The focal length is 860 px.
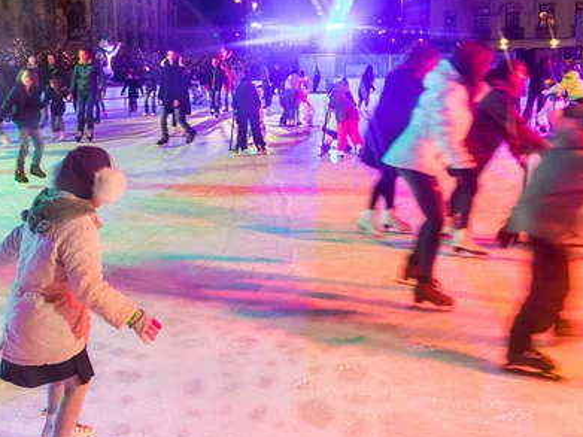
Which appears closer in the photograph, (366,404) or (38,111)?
(366,404)

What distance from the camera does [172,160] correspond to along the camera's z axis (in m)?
14.1

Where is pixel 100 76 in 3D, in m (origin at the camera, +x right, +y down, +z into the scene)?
(-4.08, -3.03, 18.37)

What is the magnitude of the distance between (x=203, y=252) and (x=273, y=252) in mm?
579

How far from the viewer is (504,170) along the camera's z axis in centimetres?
1244

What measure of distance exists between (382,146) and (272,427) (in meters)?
3.95

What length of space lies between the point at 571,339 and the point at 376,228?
324 centimetres

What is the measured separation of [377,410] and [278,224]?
4.65 meters

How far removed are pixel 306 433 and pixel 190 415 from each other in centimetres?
53

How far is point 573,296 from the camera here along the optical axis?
5.49m

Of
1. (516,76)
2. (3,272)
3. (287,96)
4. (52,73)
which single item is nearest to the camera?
(3,272)

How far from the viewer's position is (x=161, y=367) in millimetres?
4323

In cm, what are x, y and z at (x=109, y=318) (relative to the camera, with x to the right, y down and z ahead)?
(-58, 32, 275)

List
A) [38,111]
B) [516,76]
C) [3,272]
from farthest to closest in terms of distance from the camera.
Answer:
1. [38,111]
2. [516,76]
3. [3,272]

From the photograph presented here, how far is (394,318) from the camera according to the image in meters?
5.22

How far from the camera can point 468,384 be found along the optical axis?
4.10 metres

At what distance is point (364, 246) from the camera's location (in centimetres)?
728

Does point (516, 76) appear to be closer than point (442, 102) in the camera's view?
No

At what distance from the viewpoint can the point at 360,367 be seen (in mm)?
4313

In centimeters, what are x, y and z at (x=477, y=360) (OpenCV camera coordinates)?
(96, 73, 445)

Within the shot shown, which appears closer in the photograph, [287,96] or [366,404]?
[366,404]

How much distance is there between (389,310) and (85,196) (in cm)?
298

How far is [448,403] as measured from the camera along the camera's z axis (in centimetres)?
384
